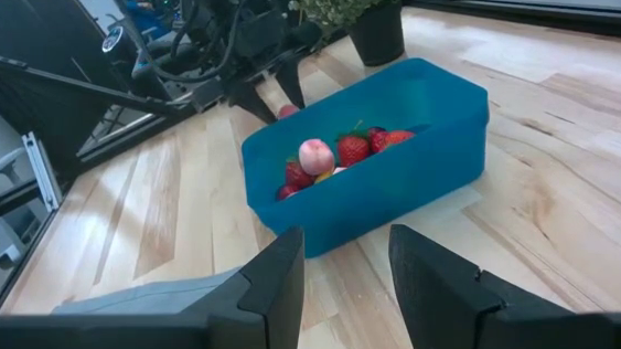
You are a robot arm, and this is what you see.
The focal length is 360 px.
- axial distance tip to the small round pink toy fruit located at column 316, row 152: 21cm.
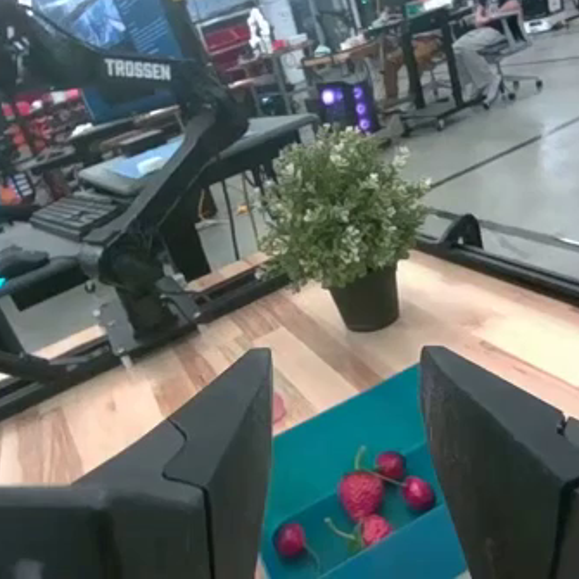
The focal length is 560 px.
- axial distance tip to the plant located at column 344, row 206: 43cm.
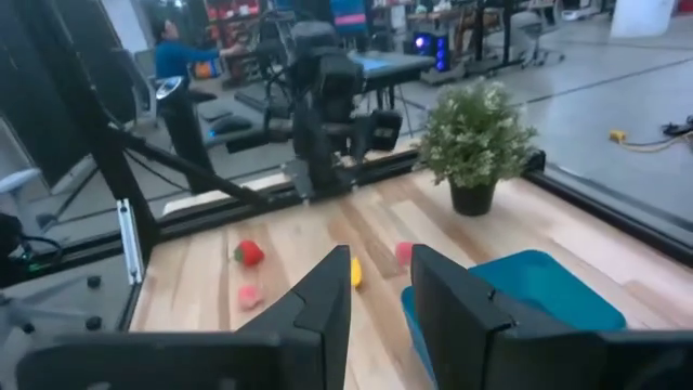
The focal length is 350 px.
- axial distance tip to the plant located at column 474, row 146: 41cm.
